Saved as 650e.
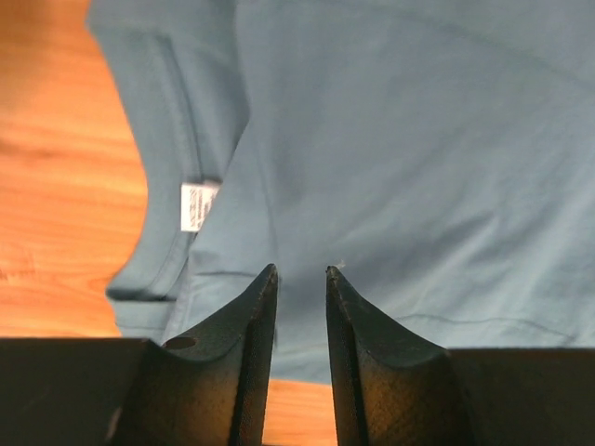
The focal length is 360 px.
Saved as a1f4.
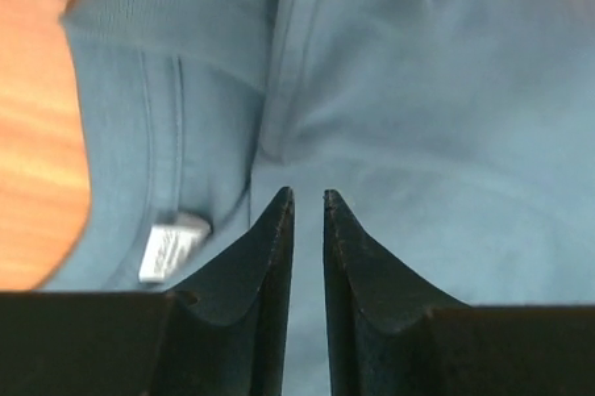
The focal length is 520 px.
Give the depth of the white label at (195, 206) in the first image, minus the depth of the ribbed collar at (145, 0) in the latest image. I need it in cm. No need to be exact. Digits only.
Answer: 5
